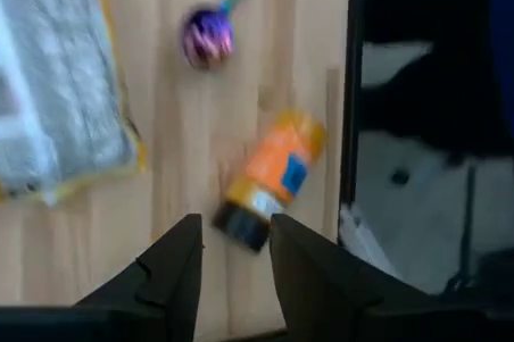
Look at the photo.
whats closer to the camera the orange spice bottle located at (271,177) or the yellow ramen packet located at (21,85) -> yellow ramen packet
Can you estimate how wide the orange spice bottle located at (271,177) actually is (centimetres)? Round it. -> 5
